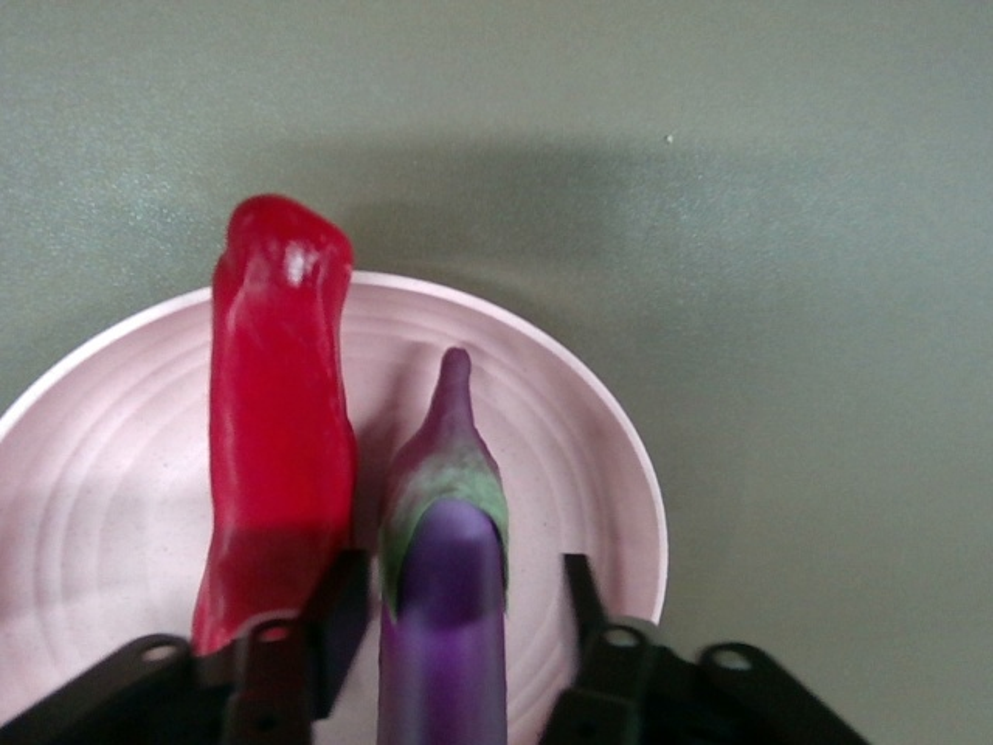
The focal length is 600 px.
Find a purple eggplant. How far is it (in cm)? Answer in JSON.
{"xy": [446, 607], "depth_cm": 12.0}
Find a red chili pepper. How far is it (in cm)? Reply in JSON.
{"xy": [281, 450], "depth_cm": 13.5}
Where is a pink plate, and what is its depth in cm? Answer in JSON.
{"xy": [93, 483], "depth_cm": 16.3}
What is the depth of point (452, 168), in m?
0.17
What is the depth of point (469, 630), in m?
0.12
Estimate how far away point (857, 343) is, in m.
0.22
